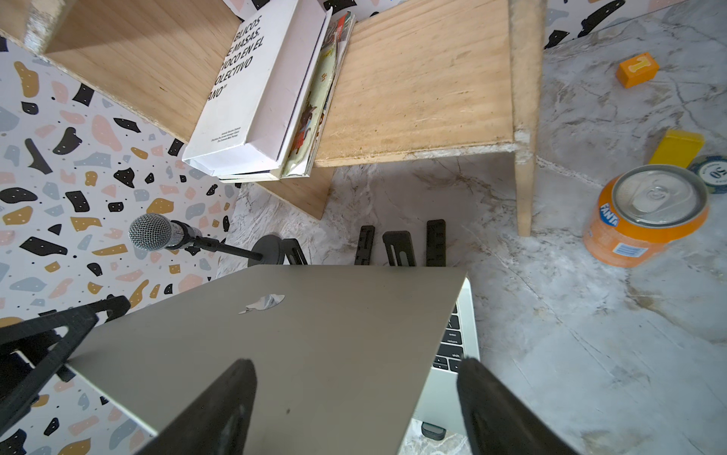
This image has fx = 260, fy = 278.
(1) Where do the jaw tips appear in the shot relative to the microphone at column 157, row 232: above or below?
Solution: below
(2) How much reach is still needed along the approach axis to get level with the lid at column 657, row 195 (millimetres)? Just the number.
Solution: 140
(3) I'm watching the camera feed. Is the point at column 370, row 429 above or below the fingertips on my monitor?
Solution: below
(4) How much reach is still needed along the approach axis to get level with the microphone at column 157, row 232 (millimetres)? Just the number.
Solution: 257
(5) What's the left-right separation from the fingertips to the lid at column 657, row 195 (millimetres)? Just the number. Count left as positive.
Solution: -248
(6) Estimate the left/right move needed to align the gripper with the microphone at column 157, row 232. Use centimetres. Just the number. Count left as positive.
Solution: 29.0
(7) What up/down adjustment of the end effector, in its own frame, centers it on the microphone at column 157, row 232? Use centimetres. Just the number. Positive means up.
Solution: -8.3
